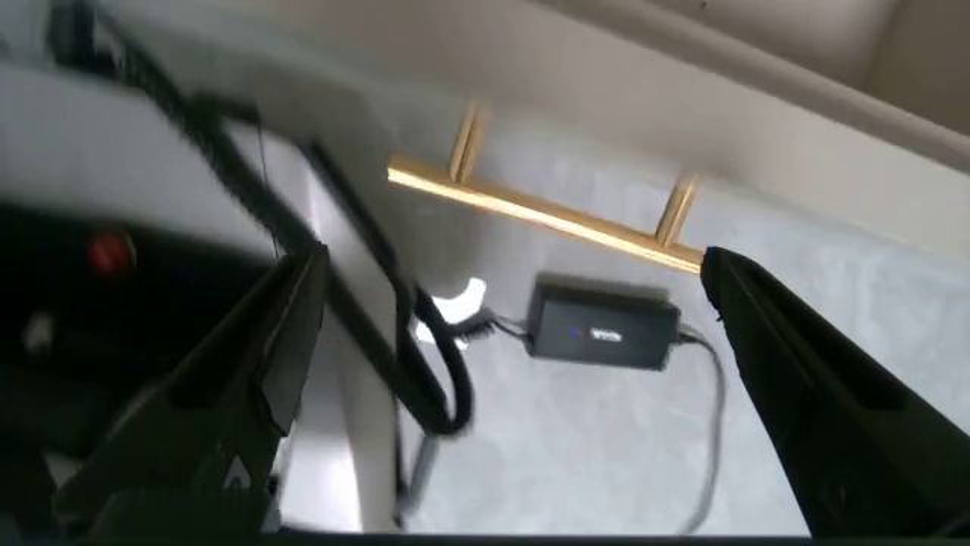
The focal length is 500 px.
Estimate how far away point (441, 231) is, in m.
0.734
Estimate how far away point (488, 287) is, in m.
0.775
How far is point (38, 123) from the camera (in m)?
0.374
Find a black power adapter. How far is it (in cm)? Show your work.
Position in the image: (600, 323)
Edge pixels: (530, 314), (677, 331)
Size in pixels = sqrt((677 - 530)^2 + (331 - 314)^2) = 148 px
Real size ≈ 24.3 cm
Distance from the camera = focal length * real size / size in pixels = 500 * 24.3 / 148 = 82.1 cm
